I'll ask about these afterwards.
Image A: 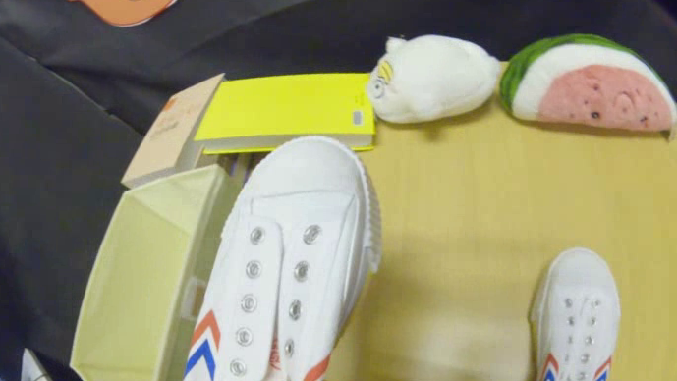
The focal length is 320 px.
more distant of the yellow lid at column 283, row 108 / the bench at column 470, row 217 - The yellow lid
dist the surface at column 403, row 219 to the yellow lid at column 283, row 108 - 25.5 centimeters
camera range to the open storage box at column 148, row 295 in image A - 35.5 centimeters
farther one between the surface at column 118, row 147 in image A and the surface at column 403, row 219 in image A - The surface at column 118, row 147 in image A
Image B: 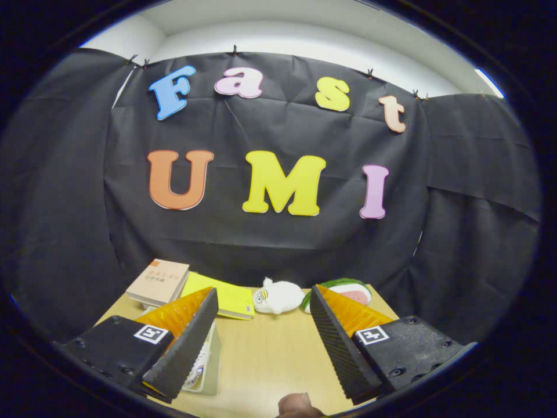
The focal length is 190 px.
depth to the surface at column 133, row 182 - 64.3 centimeters
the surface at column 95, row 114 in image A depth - 70.8 centimeters
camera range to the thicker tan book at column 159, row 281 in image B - 45.2 centimeters
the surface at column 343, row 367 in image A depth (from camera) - 26.1 centimeters
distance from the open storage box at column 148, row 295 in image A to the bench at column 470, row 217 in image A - 42.8 centimeters
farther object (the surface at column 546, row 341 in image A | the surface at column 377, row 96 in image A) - The surface at column 377, row 96 in image A
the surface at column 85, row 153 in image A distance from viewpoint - 70.2 centimeters
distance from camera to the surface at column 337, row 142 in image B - 75.5 centimeters
